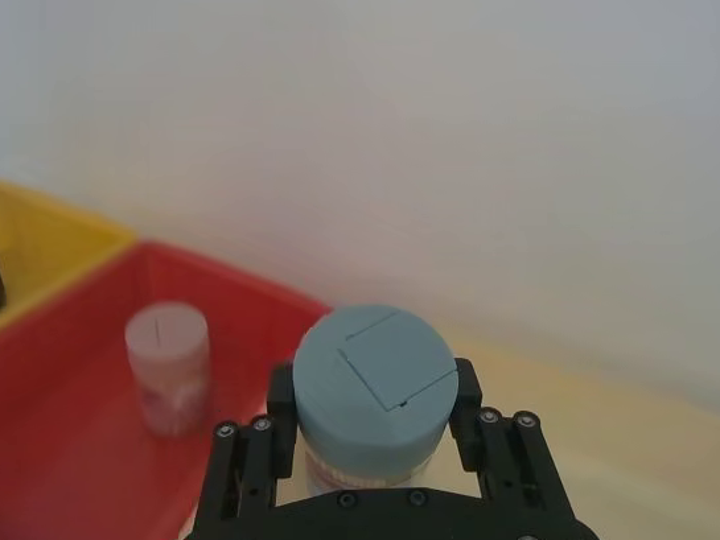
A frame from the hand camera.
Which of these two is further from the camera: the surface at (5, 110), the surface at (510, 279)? The surface at (5, 110)
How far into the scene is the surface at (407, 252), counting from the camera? Approximately 428 millimetres
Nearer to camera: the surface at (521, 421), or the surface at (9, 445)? The surface at (521, 421)
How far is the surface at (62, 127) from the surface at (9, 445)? Approximately 281 millimetres
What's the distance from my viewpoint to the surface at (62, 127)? Approximately 469 millimetres
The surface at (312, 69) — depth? Approximately 364 millimetres
